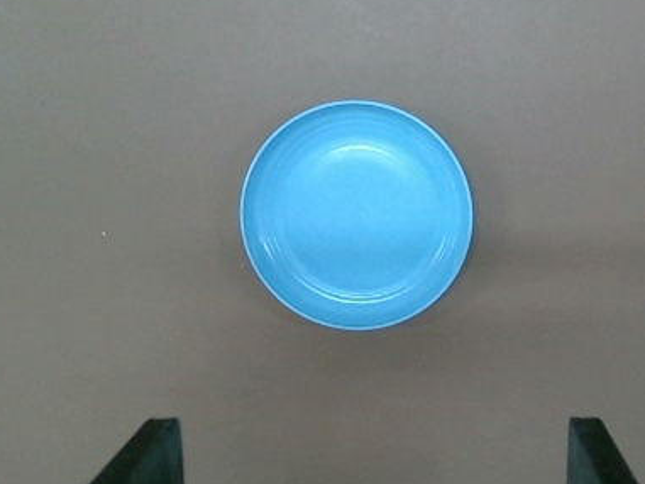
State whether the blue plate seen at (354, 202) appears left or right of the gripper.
Left.
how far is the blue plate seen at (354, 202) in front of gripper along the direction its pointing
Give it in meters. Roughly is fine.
0.42 m.
